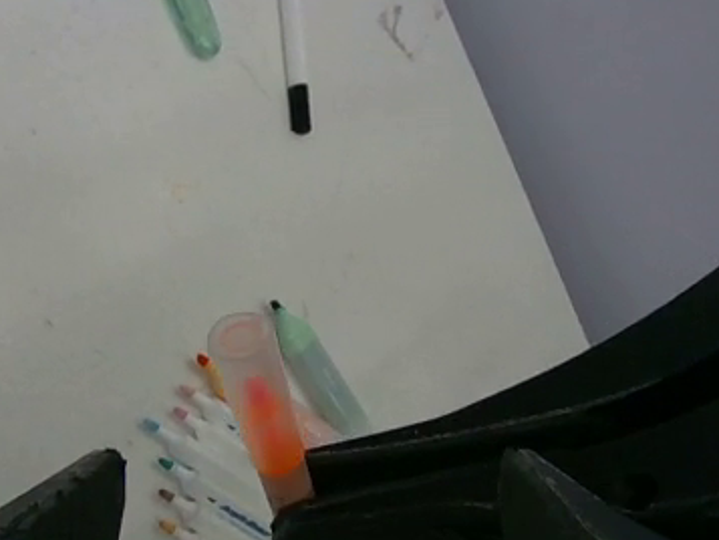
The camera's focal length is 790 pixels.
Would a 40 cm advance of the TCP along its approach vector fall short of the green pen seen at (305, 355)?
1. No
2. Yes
1
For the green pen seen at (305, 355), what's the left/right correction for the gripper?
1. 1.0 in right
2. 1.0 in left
2
